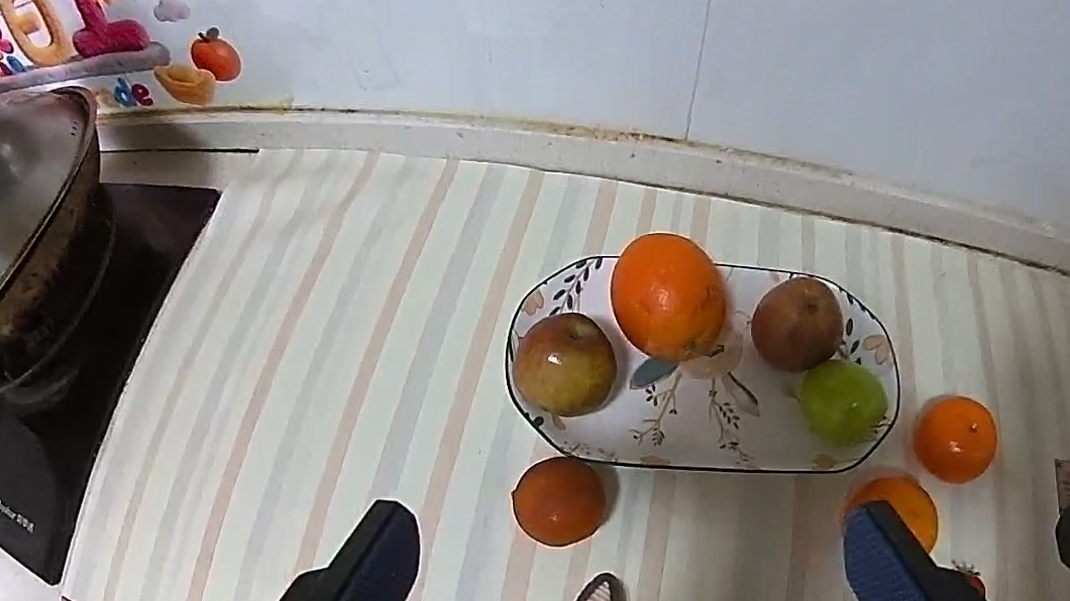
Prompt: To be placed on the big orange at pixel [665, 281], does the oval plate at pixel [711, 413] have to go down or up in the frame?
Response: up

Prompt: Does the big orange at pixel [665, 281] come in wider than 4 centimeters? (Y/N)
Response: Y

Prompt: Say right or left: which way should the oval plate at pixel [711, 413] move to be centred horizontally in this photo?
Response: left

